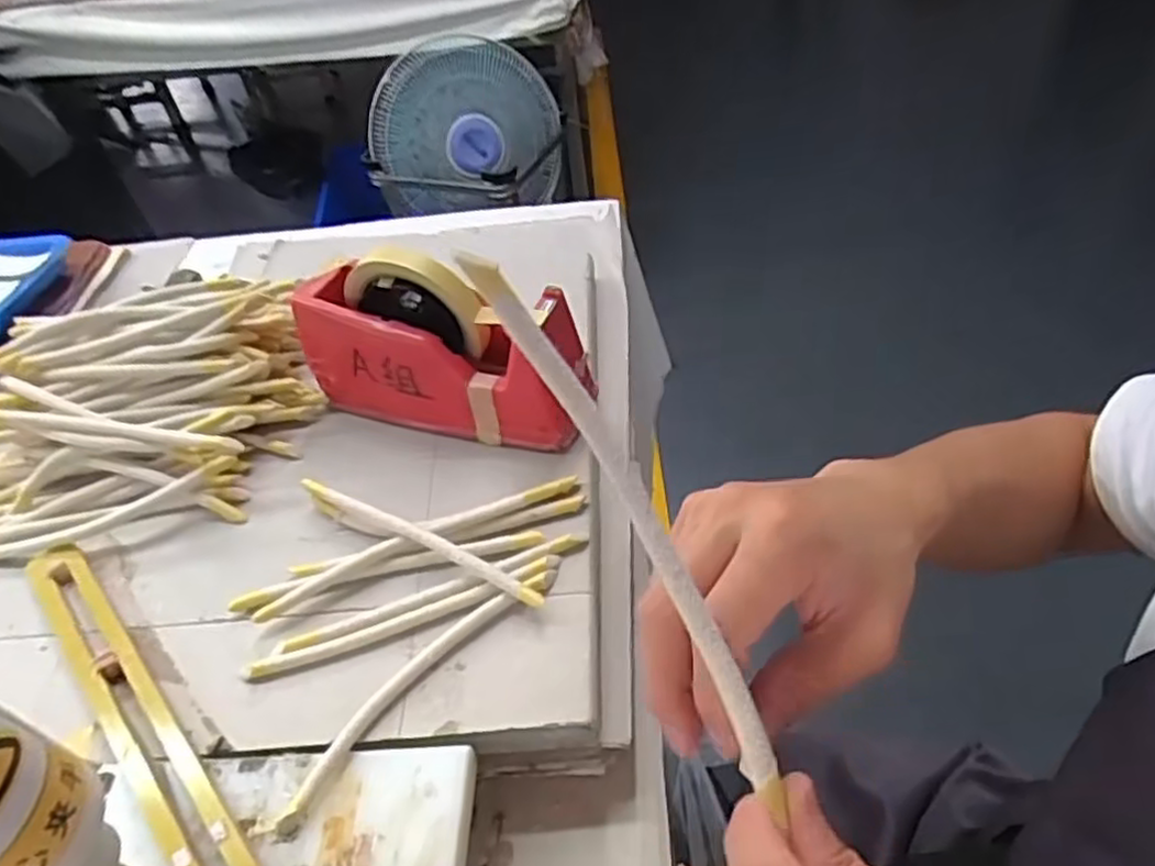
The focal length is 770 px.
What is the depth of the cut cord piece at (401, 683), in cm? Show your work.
Edges: (265, 837), (540, 572)
Physical span: about 20.9 cm
Span in pixels = sqrt((540 - 265)^2 + (837 - 572)^2) = 382 px
Depth = focal length * physical span / span in pixels = 770 * 20.9 / 382 = 42.1 cm
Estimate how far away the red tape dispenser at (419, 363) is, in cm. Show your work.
Edges: (298, 338), (590, 372)
Physical span: about 20.7 cm
Span in pixels = sqrt((590 - 298)^2 + (372 - 338)^2) = 294 px
Depth = focal length * physical span / span in pixels = 770 * 20.7 / 294 = 54.2 cm
